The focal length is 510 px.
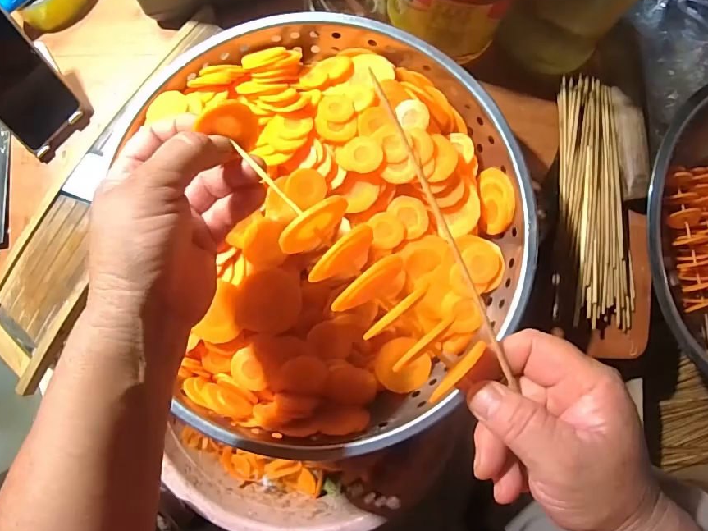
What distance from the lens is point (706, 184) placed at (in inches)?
18.86

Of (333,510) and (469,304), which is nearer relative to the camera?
(469,304)

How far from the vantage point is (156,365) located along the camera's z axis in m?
0.232

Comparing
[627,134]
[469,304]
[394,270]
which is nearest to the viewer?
[394,270]

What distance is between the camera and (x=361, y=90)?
0.381 m

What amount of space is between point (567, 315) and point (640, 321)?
100mm

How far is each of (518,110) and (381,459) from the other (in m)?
0.419

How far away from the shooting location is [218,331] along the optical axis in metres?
0.362

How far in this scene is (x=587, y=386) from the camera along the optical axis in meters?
0.213

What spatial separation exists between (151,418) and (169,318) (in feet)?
0.173

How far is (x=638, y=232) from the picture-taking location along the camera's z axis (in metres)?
0.464

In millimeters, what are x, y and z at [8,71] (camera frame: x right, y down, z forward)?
(-728, -391, 811)

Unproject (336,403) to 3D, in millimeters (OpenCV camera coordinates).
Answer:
(-14, 105, 376)

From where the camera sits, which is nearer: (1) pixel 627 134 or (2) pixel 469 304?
(2) pixel 469 304

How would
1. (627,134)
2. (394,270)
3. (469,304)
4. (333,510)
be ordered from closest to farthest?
1. (394,270)
2. (469,304)
3. (627,134)
4. (333,510)

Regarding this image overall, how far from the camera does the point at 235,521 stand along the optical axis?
1.688ft

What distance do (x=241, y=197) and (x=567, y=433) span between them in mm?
211

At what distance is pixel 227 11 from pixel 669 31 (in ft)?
1.798

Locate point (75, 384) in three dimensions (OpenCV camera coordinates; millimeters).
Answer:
(-130, 55, 205)

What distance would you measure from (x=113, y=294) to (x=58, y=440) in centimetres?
7.6

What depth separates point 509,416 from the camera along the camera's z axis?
21.6 centimetres

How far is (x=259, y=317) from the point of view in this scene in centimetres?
36.5
